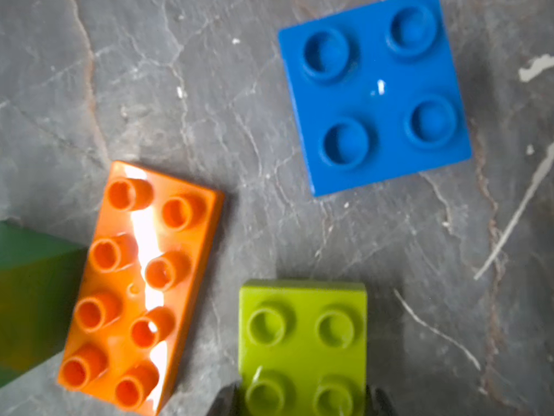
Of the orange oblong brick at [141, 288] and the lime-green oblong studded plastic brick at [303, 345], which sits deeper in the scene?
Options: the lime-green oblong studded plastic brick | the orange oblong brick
the orange oblong brick
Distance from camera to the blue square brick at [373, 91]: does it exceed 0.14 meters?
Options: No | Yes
No
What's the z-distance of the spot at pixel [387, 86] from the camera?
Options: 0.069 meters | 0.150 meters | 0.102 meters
0.069 meters
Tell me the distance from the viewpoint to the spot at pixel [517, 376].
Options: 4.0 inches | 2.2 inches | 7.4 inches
4.0 inches
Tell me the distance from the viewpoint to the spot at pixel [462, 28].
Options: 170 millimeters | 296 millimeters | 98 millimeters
98 millimeters
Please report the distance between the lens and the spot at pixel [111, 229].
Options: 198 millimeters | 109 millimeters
109 millimeters
